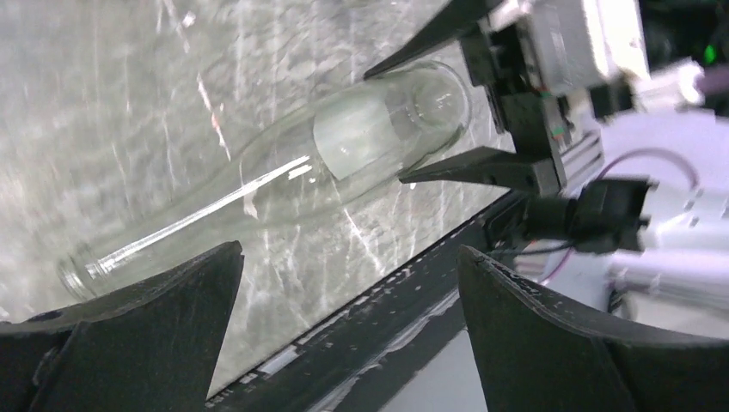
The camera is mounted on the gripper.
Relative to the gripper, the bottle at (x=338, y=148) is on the left.
